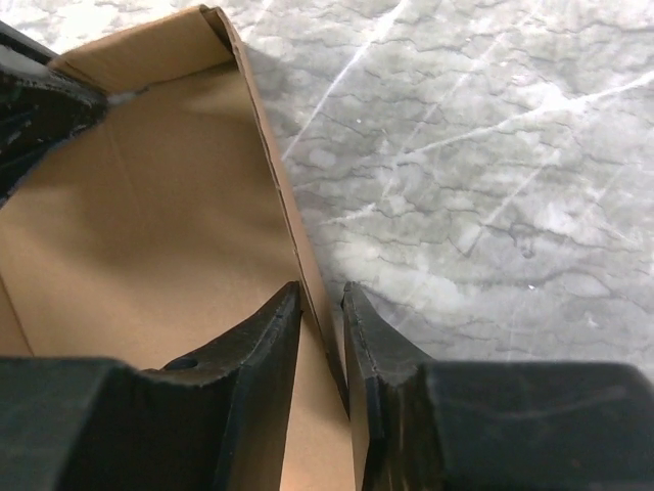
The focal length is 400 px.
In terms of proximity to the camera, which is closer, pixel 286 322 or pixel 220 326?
pixel 286 322

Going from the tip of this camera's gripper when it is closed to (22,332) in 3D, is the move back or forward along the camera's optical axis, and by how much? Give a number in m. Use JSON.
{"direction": "forward", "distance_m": 0.025}

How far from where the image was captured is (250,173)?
0.152m

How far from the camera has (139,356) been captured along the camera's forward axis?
16.7cm

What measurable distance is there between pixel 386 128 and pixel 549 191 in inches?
2.41

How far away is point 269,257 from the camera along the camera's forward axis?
0.508 ft

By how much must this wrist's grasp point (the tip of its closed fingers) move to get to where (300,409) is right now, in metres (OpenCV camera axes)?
(-0.008, 0.047, 0.009)

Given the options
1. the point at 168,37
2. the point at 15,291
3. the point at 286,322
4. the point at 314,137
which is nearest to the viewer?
the point at 286,322

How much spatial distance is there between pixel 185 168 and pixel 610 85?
0.507ft

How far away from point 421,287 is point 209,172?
0.092m

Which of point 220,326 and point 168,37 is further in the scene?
point 220,326

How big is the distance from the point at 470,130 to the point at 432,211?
0.103 feet

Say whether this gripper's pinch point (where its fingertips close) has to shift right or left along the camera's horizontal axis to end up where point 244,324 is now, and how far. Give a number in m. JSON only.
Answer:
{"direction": "left", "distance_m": 0.017}

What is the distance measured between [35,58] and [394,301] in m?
0.141

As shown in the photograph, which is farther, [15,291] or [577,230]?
[15,291]

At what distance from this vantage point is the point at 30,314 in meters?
0.173

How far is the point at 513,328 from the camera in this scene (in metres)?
0.145

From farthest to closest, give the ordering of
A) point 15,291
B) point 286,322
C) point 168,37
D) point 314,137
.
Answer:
point 15,291 > point 314,137 > point 168,37 > point 286,322

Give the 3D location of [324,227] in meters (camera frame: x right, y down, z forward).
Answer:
(-0.004, -0.006, 0.153)

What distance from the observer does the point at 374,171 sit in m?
0.149

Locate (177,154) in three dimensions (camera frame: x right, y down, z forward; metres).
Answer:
(-0.061, -0.034, 0.156)

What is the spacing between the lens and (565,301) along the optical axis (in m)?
0.142

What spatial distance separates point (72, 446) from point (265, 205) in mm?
127

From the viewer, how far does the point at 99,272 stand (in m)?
0.166

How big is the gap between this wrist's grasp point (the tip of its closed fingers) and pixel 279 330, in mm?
53

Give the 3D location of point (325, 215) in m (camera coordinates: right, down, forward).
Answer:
(-0.004, -0.011, 0.153)

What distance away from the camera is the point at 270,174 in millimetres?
151
